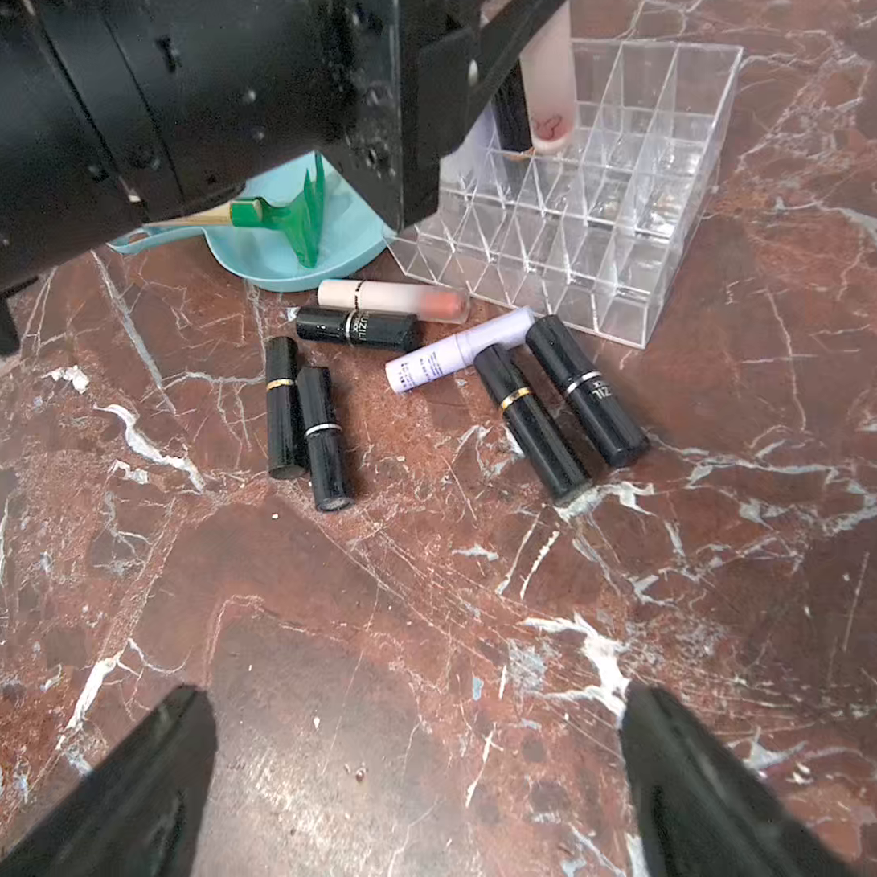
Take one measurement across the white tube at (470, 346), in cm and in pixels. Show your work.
Physical span ≈ 8.1 cm
Edge pixels: (388, 380), (534, 320)
Span in pixels = √((534 - 388)² + (380 - 320)²) = 158 px
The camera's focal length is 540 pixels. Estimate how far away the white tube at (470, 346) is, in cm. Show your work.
Distance = focal length · physical span / span in pixels = 540 · 8.1 / 158 = 27.7 cm
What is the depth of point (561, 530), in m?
0.245
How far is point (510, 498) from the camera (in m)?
0.259
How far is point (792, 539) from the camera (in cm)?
21.4
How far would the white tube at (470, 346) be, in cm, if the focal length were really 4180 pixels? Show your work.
Distance = focal length · physical span / span in pixels = 4180 · 8.1 / 158 = 214.3 cm
